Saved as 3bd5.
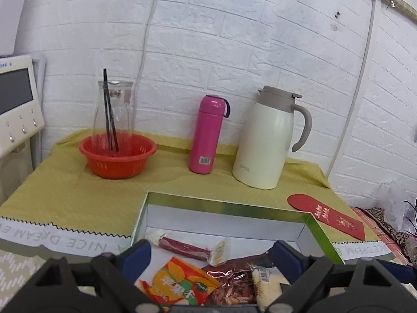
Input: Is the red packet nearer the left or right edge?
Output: Right
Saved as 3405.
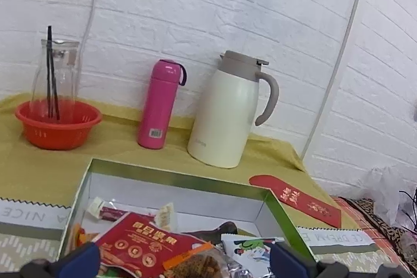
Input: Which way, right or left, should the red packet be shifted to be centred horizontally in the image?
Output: Right
